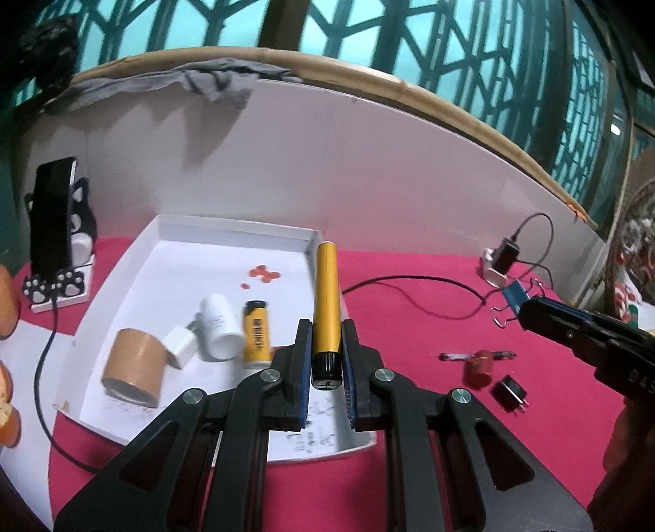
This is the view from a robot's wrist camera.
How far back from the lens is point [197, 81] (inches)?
approx. 9 in

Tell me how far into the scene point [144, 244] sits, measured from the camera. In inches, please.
approx. 11 in

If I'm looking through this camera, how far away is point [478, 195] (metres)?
approx. 0.44 m

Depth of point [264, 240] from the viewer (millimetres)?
approx. 369 mm

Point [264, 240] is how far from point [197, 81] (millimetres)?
approx. 250 mm

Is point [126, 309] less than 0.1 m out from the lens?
no

